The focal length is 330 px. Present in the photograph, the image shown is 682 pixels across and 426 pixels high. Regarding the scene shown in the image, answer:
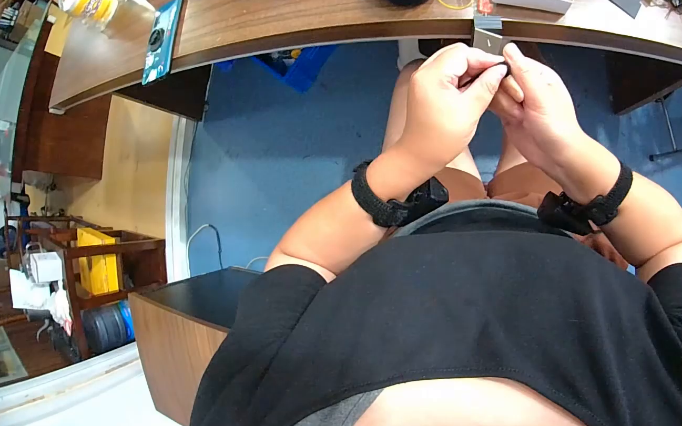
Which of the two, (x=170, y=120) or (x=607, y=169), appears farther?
(x=170, y=120)

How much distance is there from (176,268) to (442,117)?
4.604ft

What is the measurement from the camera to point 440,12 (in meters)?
0.309

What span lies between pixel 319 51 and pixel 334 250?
94.5 centimetres

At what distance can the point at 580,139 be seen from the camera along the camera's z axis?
22.1 cm

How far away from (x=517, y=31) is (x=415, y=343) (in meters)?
0.381

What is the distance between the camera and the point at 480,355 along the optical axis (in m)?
0.175

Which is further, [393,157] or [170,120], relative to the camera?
[170,120]

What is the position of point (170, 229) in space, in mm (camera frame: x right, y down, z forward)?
(-775, 92, 1324)

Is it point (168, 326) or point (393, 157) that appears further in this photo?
point (168, 326)

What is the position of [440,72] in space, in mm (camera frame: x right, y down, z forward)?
(73, -105, 220)

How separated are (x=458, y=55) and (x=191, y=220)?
1.371 m

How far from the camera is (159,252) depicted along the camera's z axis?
4.487ft

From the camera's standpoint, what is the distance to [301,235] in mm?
358

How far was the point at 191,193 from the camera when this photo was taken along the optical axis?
52.61 inches

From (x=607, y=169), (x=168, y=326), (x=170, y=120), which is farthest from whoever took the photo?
(x=170, y=120)

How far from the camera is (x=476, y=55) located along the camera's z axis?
0.709 ft

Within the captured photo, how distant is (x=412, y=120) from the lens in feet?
0.818

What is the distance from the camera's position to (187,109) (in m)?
1.299

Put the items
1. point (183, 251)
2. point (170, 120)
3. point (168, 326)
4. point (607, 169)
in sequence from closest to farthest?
point (607, 169)
point (168, 326)
point (183, 251)
point (170, 120)

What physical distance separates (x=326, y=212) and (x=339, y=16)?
9.35 inches

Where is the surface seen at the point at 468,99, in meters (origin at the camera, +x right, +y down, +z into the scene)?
(0.098, -0.088, 0.228)

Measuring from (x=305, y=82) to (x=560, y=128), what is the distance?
1.019 meters
